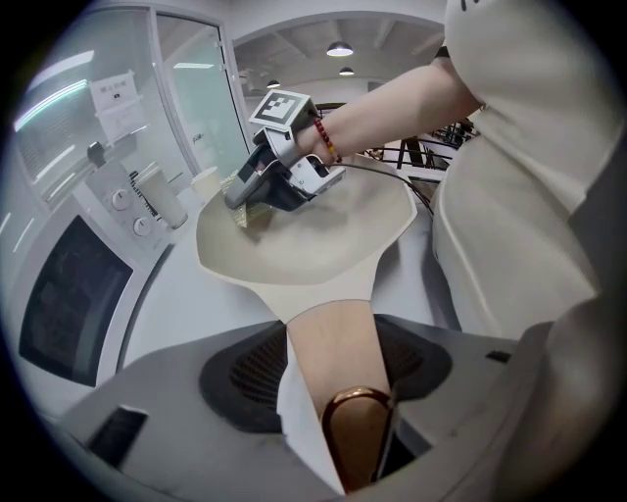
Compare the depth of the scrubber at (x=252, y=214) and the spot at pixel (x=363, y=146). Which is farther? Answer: scrubber at (x=252, y=214)
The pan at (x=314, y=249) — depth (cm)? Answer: 23.3
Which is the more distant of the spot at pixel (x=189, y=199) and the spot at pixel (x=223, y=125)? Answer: spot at pixel (x=223, y=125)
